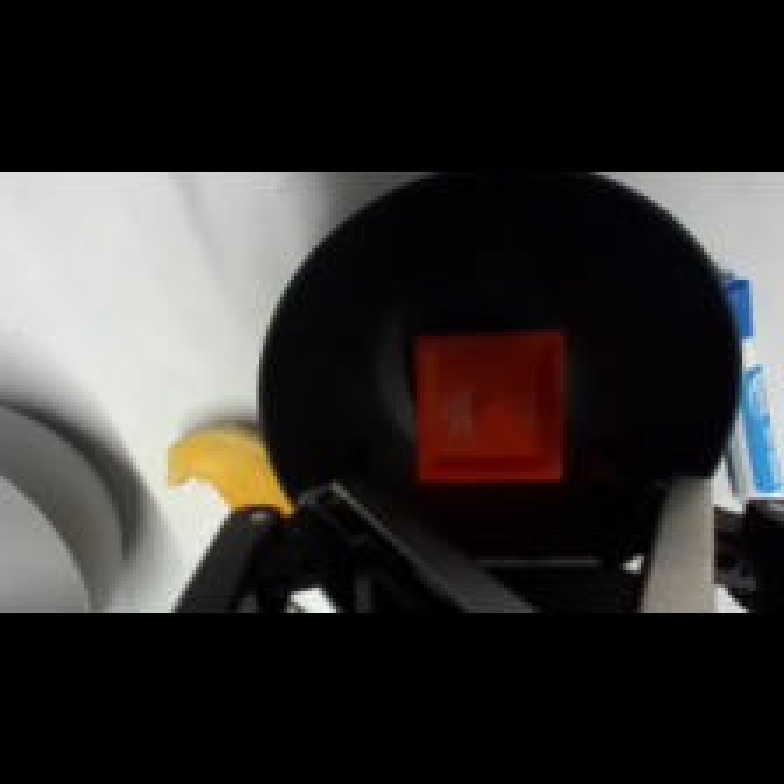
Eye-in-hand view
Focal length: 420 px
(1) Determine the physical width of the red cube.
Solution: about 2.2 inches
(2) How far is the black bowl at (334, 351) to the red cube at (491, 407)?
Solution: about 2.8 inches
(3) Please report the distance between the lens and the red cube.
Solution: about 6.5 inches
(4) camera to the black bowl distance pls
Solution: about 7.2 inches
